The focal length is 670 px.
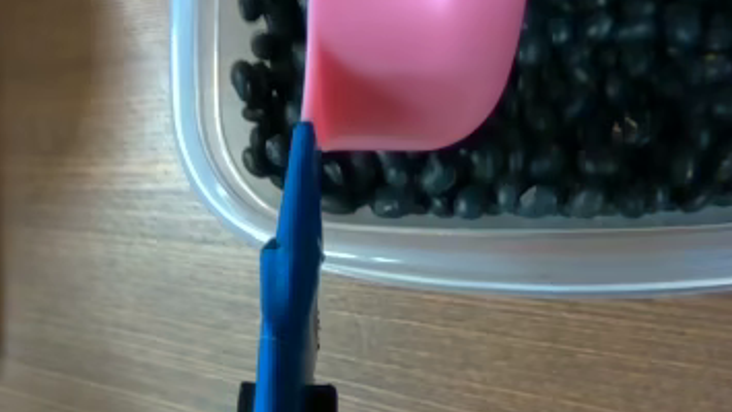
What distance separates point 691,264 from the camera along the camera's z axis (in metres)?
0.125

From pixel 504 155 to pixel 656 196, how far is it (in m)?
0.035

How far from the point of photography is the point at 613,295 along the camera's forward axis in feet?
0.438

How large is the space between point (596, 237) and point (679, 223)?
3.3cm

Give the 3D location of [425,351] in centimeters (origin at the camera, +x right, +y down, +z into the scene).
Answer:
(1.8, 4.7, 21.7)

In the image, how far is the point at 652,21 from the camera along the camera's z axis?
0.176 m

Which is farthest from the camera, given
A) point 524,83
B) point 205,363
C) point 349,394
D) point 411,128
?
point 205,363

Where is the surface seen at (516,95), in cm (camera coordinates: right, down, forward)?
(3.8, -2.9, 18.1)

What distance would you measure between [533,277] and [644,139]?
0.166 ft

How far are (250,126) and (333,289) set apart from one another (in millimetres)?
78

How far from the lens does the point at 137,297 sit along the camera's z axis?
264mm

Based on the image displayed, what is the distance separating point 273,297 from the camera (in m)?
0.087

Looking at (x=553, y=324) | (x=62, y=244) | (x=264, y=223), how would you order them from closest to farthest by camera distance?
1. (x=264, y=223)
2. (x=553, y=324)
3. (x=62, y=244)

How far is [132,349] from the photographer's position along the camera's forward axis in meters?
0.264

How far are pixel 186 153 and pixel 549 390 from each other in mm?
125

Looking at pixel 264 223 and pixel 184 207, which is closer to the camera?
pixel 264 223

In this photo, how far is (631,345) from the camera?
195 mm

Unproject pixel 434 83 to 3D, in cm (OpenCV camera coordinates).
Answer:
(1.2, -2.2, 12.6)

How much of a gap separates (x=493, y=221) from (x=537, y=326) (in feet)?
0.179

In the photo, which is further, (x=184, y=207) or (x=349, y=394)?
(x=184, y=207)

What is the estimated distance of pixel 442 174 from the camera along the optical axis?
0.547 ft

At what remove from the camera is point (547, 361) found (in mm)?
203

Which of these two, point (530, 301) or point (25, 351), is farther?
point (25, 351)
